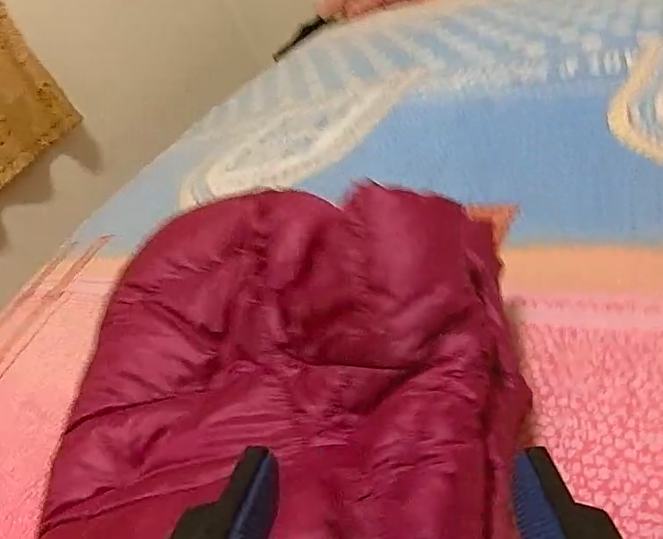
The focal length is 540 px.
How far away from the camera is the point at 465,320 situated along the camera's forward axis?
181mm

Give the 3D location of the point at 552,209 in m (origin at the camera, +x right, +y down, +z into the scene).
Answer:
(0.148, -0.043, 0.341)

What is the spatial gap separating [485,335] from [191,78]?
2070 millimetres

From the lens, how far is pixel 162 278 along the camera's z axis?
275mm

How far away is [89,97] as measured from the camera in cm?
165.0

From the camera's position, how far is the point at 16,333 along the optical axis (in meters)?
0.632

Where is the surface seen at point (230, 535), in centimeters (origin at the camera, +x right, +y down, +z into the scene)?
(-1.8, 4.3, 8.0)

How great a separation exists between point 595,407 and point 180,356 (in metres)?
0.192

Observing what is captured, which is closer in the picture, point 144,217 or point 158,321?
point 158,321

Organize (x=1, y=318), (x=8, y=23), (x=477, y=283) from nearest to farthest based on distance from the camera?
(x=477, y=283) → (x=1, y=318) → (x=8, y=23)

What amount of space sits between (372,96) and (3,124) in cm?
126.6

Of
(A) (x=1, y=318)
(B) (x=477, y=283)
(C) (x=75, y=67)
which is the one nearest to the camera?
(B) (x=477, y=283)

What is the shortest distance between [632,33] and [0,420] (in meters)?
0.839

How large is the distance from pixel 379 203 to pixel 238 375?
9.2 centimetres

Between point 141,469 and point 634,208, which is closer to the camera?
point 141,469

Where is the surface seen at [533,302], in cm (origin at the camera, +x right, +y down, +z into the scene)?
(11.2, 1.8, 28.3)

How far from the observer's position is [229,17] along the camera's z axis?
2.134m

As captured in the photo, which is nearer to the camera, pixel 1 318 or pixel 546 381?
pixel 546 381

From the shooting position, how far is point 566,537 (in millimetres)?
73

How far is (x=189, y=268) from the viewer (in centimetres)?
26.9

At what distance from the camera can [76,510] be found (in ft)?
0.640

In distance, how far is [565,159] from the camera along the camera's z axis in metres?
0.381

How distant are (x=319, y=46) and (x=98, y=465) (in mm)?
1100
